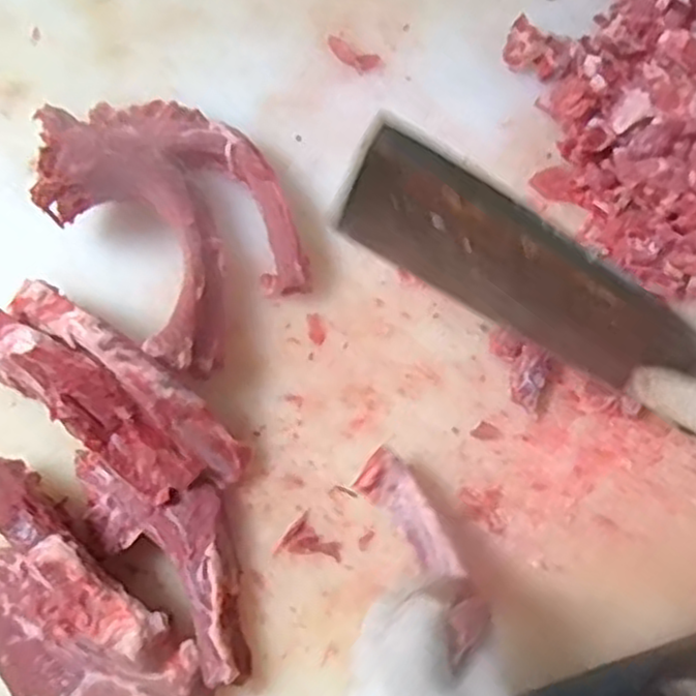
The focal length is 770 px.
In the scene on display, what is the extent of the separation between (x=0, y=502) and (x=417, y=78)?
1.570 feet

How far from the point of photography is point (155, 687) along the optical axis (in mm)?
502

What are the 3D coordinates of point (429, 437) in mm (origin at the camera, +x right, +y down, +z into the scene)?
(63, 70, 593)

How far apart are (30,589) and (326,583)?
20.4 centimetres

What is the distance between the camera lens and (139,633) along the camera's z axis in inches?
19.52

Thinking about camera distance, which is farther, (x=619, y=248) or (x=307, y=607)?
(x=619, y=248)

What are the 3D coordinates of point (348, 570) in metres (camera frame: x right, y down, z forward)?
(0.000, 0.166, 0.572)

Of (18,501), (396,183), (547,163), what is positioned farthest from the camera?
(547,163)

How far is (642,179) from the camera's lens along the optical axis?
0.62 m

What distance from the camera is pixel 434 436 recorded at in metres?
0.59

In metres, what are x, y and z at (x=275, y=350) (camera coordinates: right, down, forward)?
(-0.058, 0.002, 0.621)

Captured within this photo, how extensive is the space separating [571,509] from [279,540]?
0.720ft

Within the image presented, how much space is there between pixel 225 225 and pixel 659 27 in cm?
40.7

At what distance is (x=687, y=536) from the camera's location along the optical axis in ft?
1.85

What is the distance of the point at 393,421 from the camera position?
59.8 centimetres

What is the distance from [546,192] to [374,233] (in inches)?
8.70

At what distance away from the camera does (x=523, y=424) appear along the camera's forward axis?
0.60m

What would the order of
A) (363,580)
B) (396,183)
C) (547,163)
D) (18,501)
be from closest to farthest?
1. (396,183)
2. (18,501)
3. (363,580)
4. (547,163)

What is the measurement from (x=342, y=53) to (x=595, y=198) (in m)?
0.26

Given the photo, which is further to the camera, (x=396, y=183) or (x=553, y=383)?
(x=553, y=383)

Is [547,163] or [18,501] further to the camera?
[547,163]

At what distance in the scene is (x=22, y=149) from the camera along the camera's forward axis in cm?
68.7

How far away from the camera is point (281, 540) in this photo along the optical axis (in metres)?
0.57
